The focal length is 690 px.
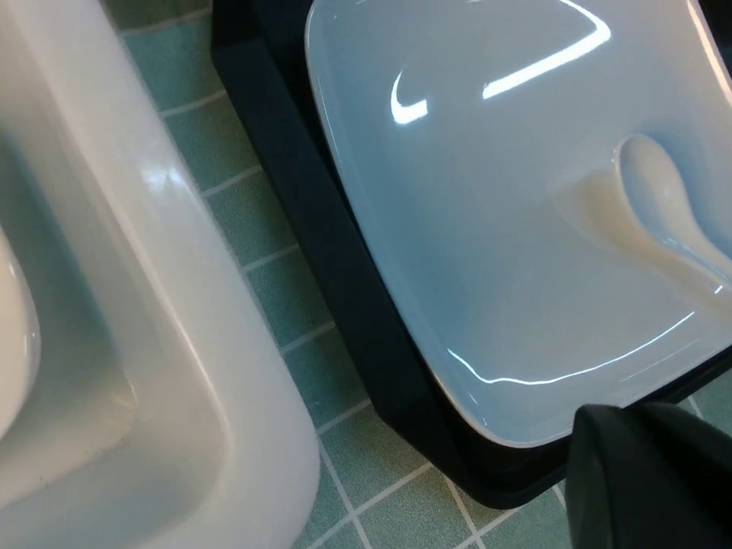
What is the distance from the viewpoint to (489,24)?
373 mm

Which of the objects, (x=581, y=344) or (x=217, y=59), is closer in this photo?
(x=217, y=59)

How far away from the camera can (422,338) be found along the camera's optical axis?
0.321 meters

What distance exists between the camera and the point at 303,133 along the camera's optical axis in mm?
308

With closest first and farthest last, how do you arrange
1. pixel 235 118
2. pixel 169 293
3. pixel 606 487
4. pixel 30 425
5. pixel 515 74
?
pixel 606 487
pixel 169 293
pixel 30 425
pixel 235 118
pixel 515 74

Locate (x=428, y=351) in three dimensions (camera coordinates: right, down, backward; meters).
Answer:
(0.029, 0.036, -0.320)

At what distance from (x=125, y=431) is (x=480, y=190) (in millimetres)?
204

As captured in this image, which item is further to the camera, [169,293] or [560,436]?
[560,436]

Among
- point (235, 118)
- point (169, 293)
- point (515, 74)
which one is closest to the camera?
point (169, 293)

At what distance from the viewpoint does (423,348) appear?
31.9cm

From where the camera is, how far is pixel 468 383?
1.088 ft

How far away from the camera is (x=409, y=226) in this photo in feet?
1.104

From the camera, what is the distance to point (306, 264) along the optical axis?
0.321 metres

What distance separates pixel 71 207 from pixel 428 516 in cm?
20.6

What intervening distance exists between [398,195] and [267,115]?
74 millimetres

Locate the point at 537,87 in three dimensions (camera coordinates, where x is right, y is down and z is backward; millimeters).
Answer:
(93, -101, -376)

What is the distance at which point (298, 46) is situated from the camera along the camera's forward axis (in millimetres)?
332

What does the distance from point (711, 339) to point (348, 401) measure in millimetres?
203

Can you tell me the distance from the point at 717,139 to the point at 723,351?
0.122 metres

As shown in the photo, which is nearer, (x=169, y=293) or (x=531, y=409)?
(x=169, y=293)

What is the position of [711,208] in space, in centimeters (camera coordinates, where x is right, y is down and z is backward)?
(19.3, -3.7, -39.0)

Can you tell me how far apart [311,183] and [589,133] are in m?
0.169

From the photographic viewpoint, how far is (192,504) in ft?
0.549
